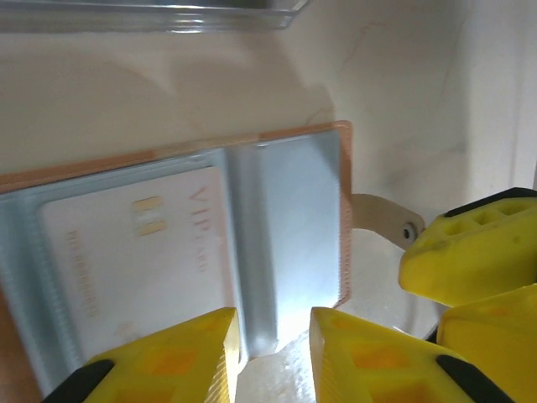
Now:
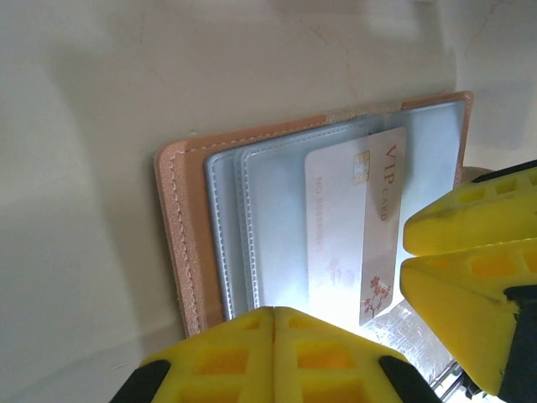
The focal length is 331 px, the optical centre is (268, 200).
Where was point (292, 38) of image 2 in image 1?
[98, 78]
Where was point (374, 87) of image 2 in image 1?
[222, 120]
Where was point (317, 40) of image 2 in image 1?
[134, 79]
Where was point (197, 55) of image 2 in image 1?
out of view
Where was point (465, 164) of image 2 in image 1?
[360, 186]
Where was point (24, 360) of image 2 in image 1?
out of view
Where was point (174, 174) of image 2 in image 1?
out of view
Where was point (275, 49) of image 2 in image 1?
[76, 91]
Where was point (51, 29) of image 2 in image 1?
out of view
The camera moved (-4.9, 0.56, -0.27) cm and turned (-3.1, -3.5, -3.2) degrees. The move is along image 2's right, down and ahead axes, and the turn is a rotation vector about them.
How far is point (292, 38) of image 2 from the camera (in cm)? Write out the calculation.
In image 1: (98, 78)
Lens distortion: small
With the camera's turn undone = (98, 78) rotated by (3.1, 3.5, 3.2) degrees = (127, 52)
Disparity in x = 127 - 292 = -165 px
Pixels from centre = 127 - 268 = -141 px
Depth = (focal length * move right - pixels from centre * move ahead) / disparity = (331 * (-4.9) - (-141) * (-0.27)) / (-165) = (-1621.9 - 38.07) / (-165) = -1659.97 / (-165) = 10.1 cm
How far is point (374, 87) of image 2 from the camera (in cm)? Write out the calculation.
In image 1: (222, 120)
Lens distortion: small
With the camera's turn undone = (222, 120) rotated by (3.1, 3.5, 3.2) degrees = (247, 99)
Disparity in x = 247 - 374 = -127 px
Pixels from centre = 247 - 268 = -21 px
Depth = (focal length * move right - pixels from centre * move ahead) / disparity = (331 * (-4.9) - (-21) * (-0.27)) / (-127) = (-1621.9 - 5.67) / (-127) = -1627.57 / (-127) = 12.8 cm
